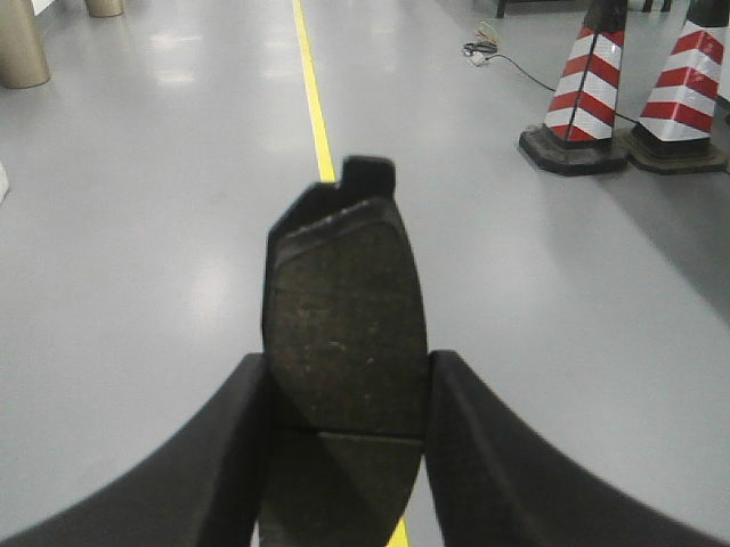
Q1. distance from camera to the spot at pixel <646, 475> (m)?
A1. Close to 1.180m.

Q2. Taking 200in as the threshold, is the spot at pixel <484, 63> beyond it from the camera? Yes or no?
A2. no

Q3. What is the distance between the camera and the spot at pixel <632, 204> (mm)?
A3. The spot at pixel <632, 204> sits about 2022mm away.

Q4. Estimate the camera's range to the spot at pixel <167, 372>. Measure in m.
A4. Depth: 1.406m.

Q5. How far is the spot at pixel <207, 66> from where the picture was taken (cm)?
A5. About 321.6cm.

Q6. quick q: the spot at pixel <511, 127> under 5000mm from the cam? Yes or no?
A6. yes

